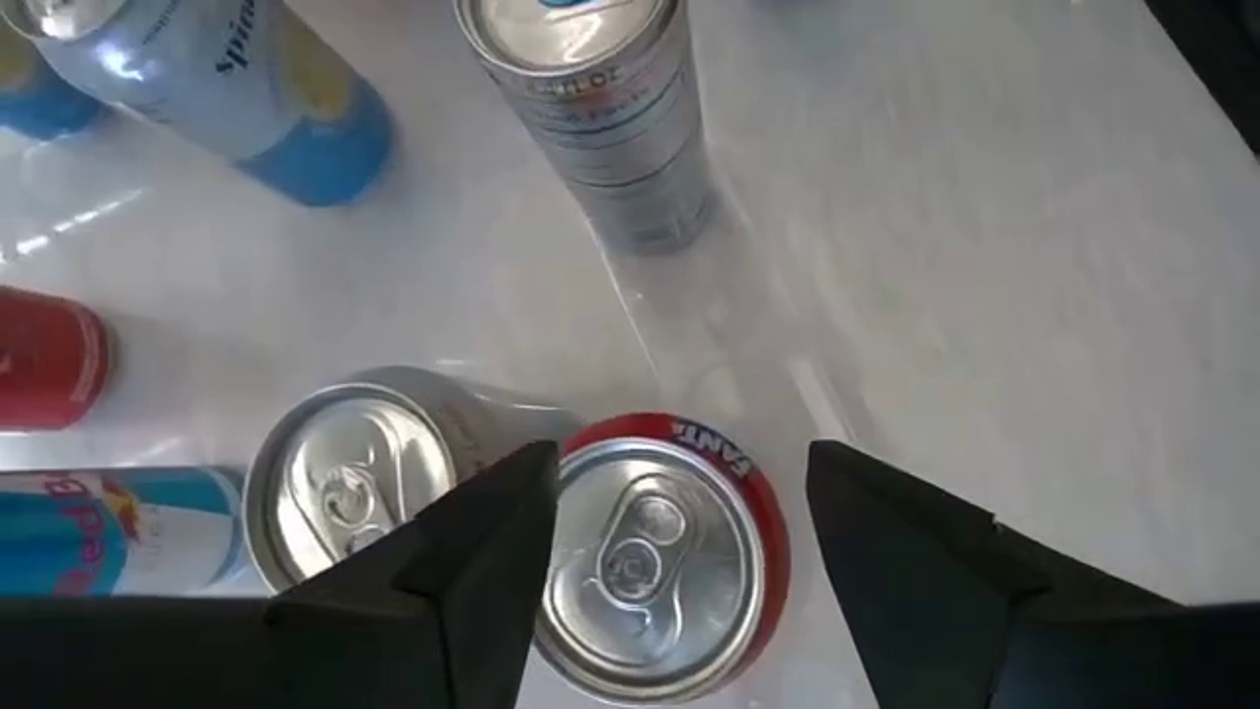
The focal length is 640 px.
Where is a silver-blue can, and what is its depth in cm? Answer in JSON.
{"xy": [221, 67], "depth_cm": 20.5}
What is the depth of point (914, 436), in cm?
24.5
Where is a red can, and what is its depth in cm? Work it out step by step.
Pixel: (54, 337)
Edges: (55, 298), (55, 428)
Span in pixels = 428 − 298 = 130 px
Actual span ≈ 6.0 cm
Distance = focal length × actual span / span in pixels = 640 × 6.0 / 130 = 29.5 cm
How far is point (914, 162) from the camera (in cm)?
25.9
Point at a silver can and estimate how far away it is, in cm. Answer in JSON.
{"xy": [587, 62], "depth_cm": 14.6}
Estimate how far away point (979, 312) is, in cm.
24.8
